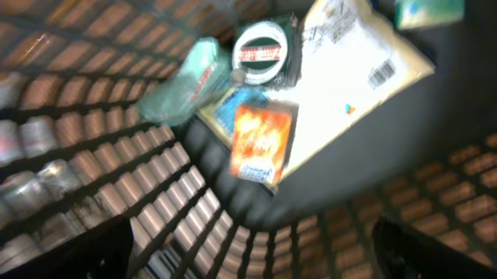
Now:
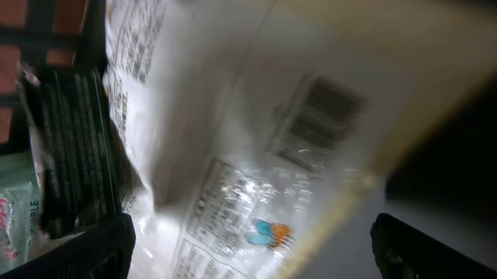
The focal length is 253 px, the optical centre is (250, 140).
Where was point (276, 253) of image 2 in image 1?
[345, 120]
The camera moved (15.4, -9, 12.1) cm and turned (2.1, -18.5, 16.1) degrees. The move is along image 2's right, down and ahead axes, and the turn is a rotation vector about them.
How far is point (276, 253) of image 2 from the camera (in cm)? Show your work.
Same point in image 1: (345, 120)
Lens distortion: small
With the camera's turn undone = (345, 120) rotated by (-2.1, 18.5, -16.1) degrees = (443, 83)
Disparity in y = 83 − 253 = -170 px
Pixels from centre = 83 − 140 = -57 px
Depth = (focal length × move down − pixels from centre × move ahead) ÷ disparity = (253 × (-9) − (-57) × 12.1) ÷ (-170) = (-2277 − (-689.7)) ÷ (-170) = -1587.3 ÷ (-170) = 9.3 cm
